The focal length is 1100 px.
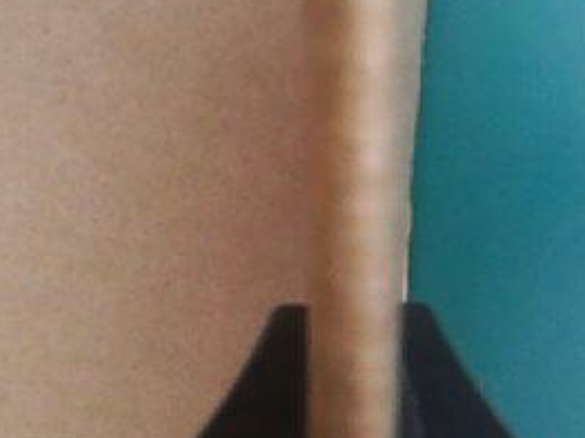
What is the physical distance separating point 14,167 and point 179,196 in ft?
0.09

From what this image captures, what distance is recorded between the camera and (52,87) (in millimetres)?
174

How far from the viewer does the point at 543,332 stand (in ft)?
0.58

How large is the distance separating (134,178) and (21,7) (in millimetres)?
32

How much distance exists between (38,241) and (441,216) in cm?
6.6

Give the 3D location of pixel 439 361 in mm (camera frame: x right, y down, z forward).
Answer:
(14, 13, 106)

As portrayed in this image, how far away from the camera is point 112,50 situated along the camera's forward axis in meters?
0.17

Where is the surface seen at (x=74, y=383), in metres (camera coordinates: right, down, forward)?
(-0.036, 0.027, 0.191)

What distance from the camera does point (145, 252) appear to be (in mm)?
180

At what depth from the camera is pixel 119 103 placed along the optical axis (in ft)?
0.57

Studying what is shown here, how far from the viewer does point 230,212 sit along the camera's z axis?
0.17 m

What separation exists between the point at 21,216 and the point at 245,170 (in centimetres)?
3.9

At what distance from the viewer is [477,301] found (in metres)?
0.18

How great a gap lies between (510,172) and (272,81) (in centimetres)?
4.0

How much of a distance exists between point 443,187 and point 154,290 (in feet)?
0.16

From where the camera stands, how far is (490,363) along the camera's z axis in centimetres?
18.2

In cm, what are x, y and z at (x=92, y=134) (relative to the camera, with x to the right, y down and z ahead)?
(-3.2, -1.3, 17.5)

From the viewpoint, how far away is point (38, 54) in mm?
173
